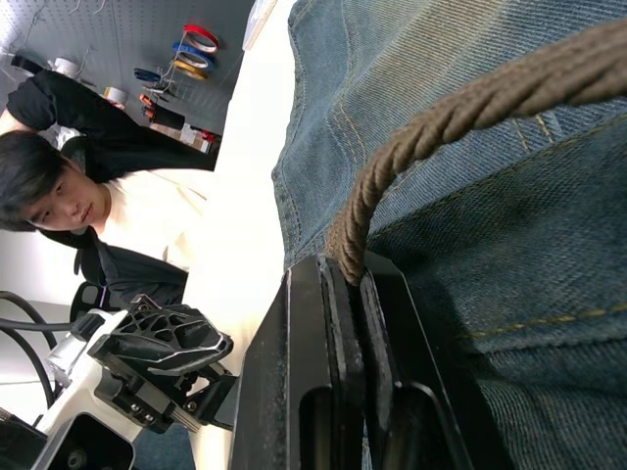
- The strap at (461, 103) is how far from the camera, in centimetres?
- It's roughly 6.1 cm from the lens.
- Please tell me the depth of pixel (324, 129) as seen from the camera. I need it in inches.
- 7.2 in.
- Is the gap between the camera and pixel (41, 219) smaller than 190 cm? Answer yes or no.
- Yes
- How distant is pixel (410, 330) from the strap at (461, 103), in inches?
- Somewhere around 1.5 in.
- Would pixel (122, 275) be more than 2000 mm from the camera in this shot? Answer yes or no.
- No
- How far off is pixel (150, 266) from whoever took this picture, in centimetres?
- About 91.5 cm.
